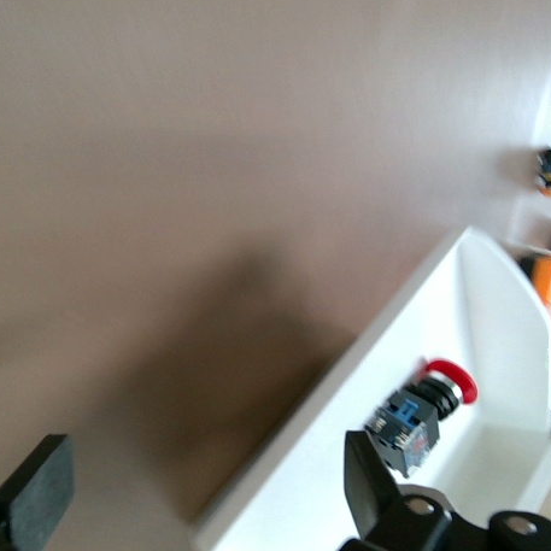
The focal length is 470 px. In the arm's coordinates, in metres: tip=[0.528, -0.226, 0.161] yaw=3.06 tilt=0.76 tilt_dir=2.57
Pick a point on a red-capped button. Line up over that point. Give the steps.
Red-capped button: pixel (444, 367)
Going straight down, the gripper lands at: (43, 286)
Gap right in the image ≈ 0.272 m
Gap up in the image ≈ -0.120 m
Image right, in the arm's axes = (cos(yaw), sin(yaw)) = (cos(3.06), sin(3.06)) = (-0.997, 0.082)
Image up, in the arm's axes = (-sin(yaw), cos(yaw)) = (-0.082, -0.997)
Move = gap right · image right + gap up · image up = 0.272 · (-0.997, 0.082) + (-0.120) · (-0.082, -0.997) = (-0.261, 0.142) m
Target = tip + move = (0.528, -0.226) + (-0.261, 0.142) = (0.267, -0.084) m
Distance to move = √((-0.261)² + 0.142²) = 0.297 m
Already lined up (within 0.02 m)? 0.297 ≥ 0.02, so no
